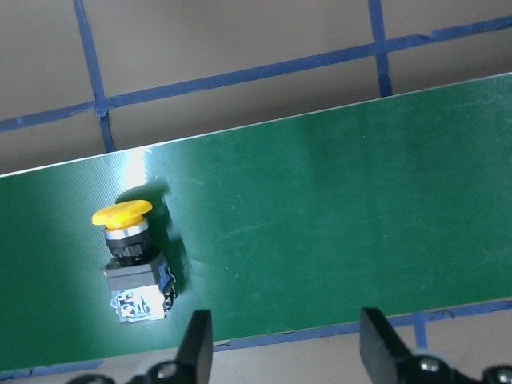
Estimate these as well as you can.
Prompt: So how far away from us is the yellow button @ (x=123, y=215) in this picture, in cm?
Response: I'd estimate 24.8 centimeters.

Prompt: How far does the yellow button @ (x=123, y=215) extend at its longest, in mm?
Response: Somewhere around 39 millimeters.

